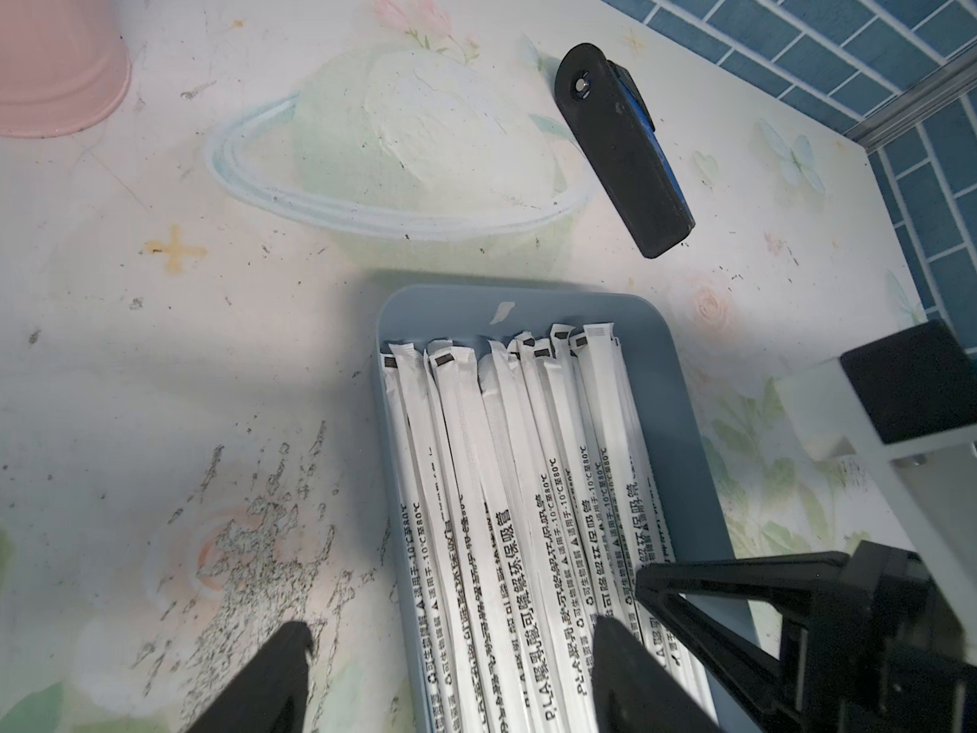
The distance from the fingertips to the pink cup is 0.241 m.
